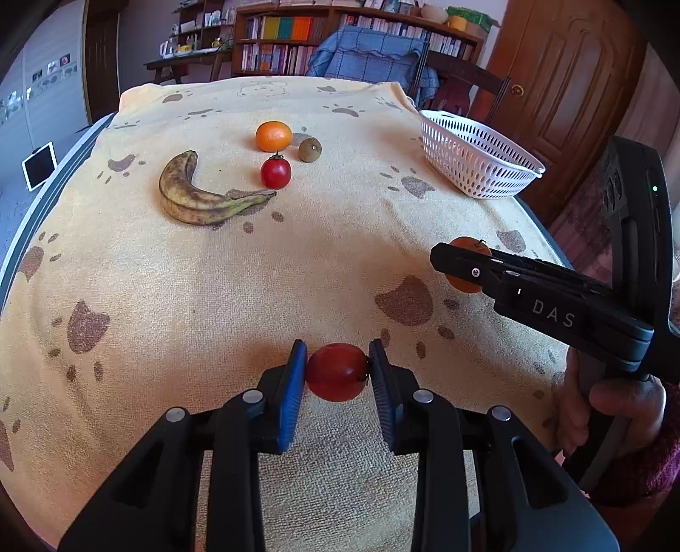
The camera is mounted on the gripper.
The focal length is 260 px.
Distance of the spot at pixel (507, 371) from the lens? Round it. I'd estimate 6 inches.
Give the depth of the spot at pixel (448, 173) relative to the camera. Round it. About 12 inches.
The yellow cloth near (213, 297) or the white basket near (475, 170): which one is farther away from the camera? That would be the white basket.
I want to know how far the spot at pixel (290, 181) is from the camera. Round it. The camera is 9 inches from the spot at pixel (290, 181).
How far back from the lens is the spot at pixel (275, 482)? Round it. Somewhere near 4 inches.
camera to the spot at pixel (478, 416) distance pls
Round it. Around 3 inches.
